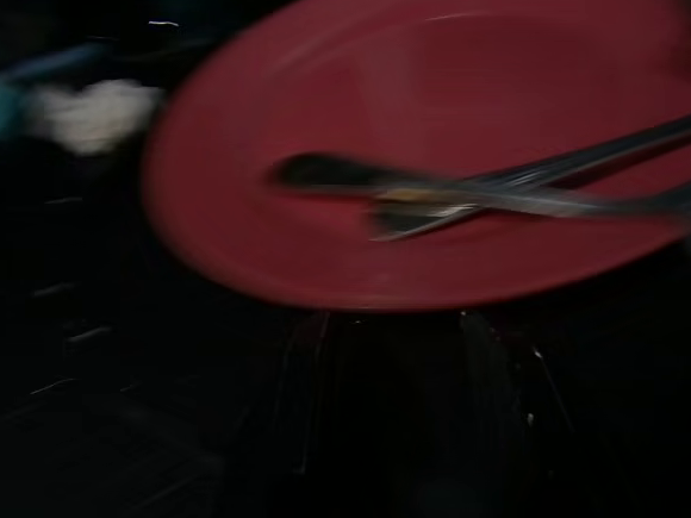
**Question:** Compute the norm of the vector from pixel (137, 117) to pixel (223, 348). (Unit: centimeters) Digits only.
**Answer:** 16

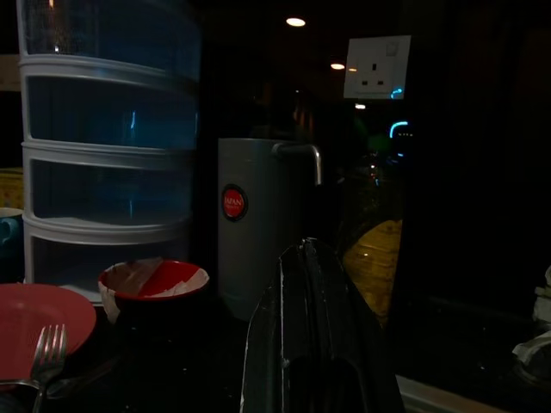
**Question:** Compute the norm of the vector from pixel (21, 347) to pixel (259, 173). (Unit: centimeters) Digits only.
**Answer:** 32

